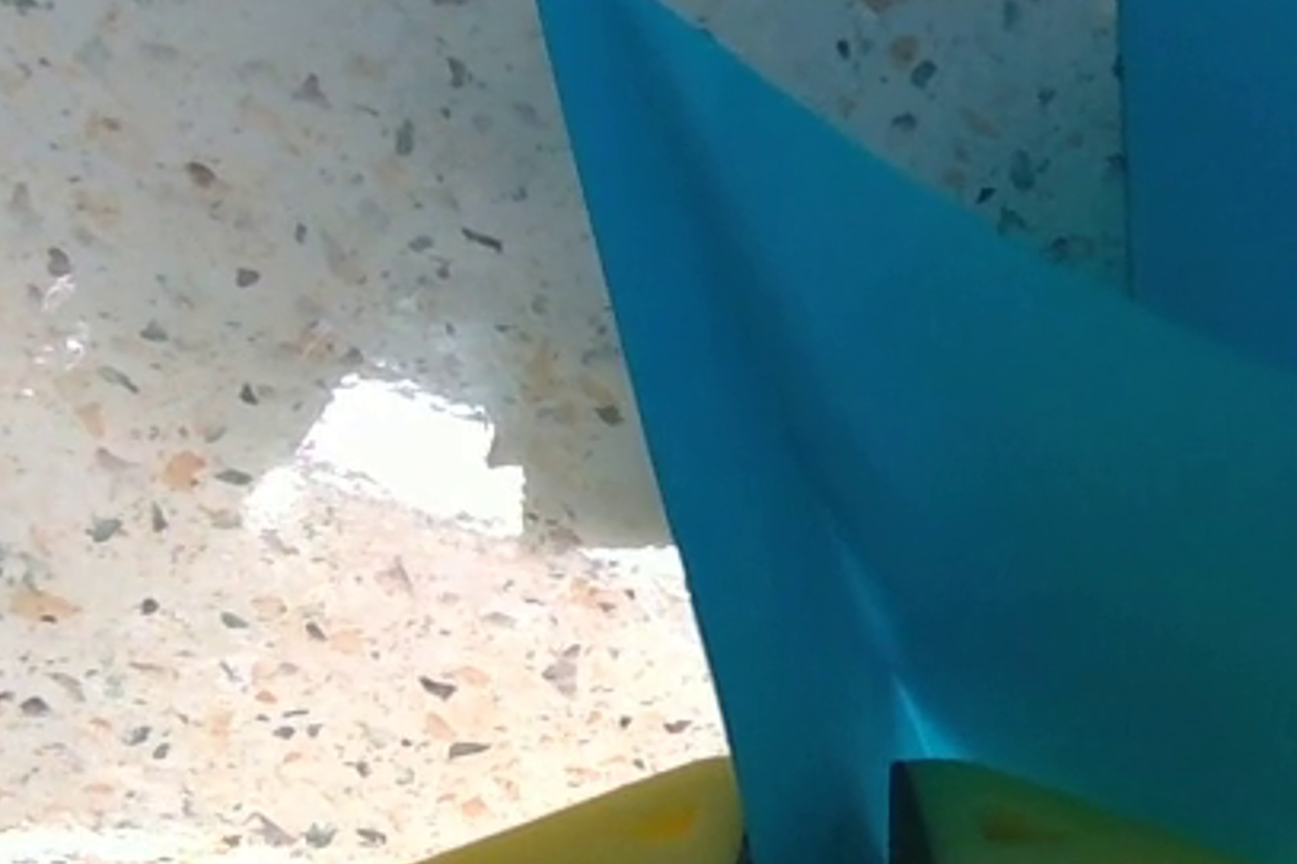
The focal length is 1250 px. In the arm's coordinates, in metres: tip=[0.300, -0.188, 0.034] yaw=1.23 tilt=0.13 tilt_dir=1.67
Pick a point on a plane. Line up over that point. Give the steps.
Plane: pixel (1234, 556)
Going straight down, the gripper lands at: (835, 817)
Gap right in the picture ≈ 0.037 m
Gap up in the picture ≈ 0.010 m
Picture right, in the arm's axes = (cos(yaw), sin(yaw)) = (cos(1.23), sin(1.23)) = (0.334, 0.942)
Picture up, in the arm's axes = (-sin(yaw), cos(yaw)) = (-0.942, 0.334)
Move = gap right · picture right + gap up · picture up = 0.037 · (0.334, 0.942) + 0.010 · (-0.942, 0.334) = (0.003, 0.038) m
Target = tip + move = (0.300, -0.188) + (0.003, 0.038) = (0.303, -0.150) m
Distance to move = √(0.003² + 0.038²) = 0.038 m
Lined up already (within 0.02 m)? 0.038 ≥ 0.02, so no
